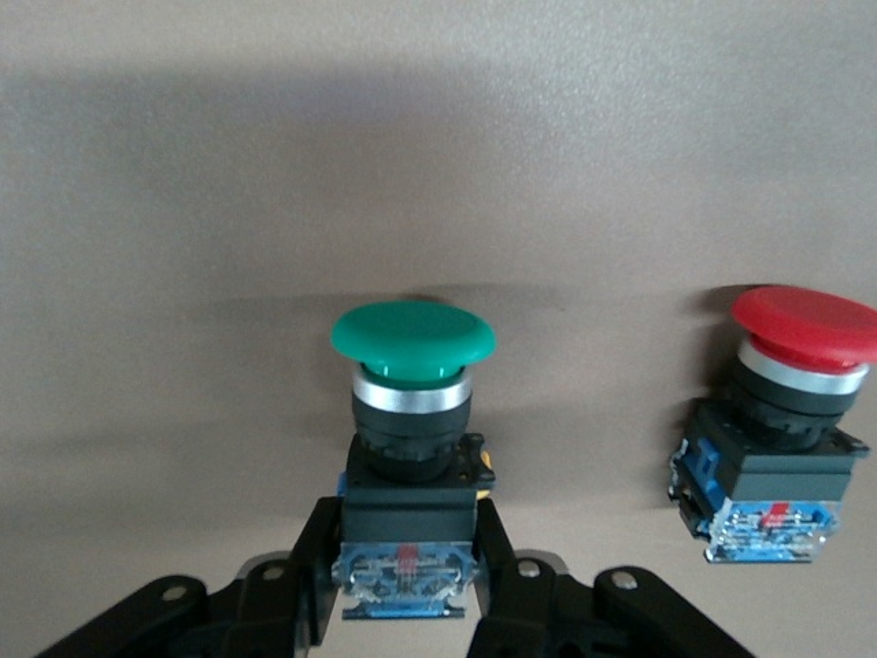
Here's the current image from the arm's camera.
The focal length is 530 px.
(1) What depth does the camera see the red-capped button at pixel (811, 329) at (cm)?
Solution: I'd say 12.6 centimetres.
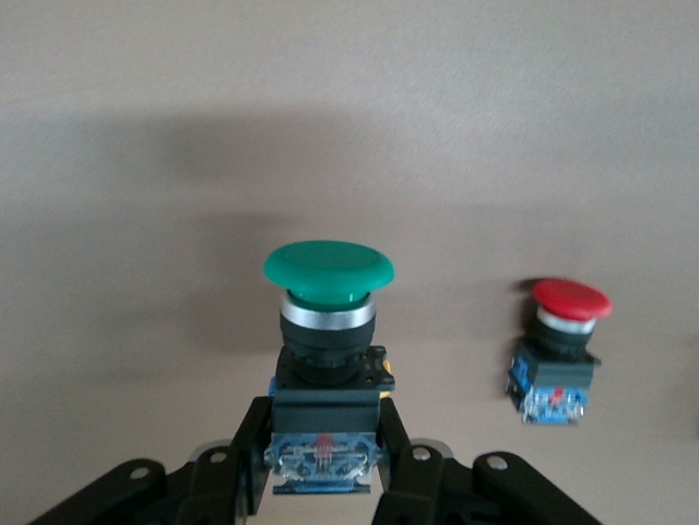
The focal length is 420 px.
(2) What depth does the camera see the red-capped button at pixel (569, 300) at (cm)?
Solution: I'd say 21.2 centimetres.
